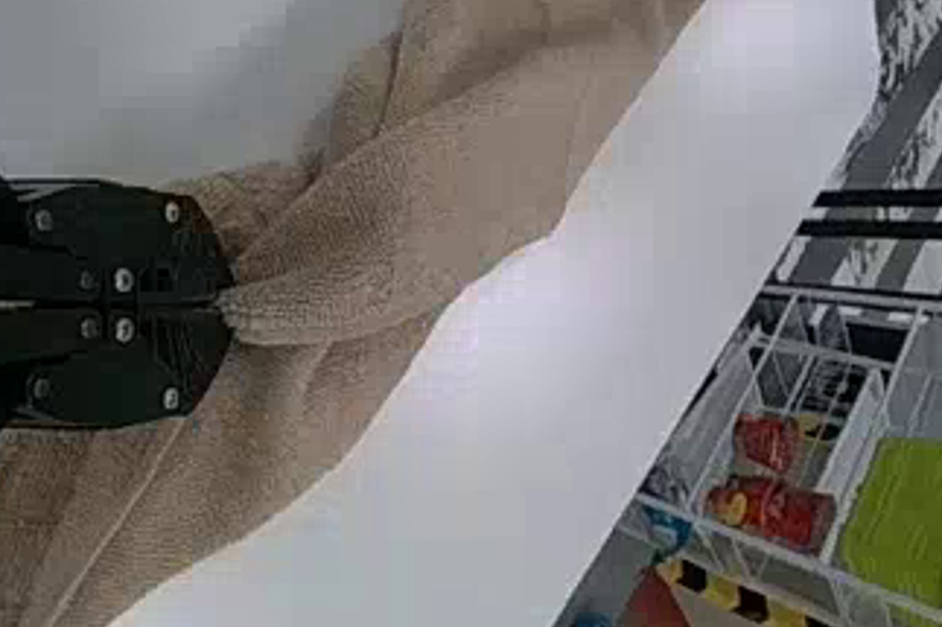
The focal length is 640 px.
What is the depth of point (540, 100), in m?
0.283
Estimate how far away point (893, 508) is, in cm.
121.0
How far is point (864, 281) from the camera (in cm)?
304.0
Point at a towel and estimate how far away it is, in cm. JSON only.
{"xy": [482, 103], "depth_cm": 26.0}
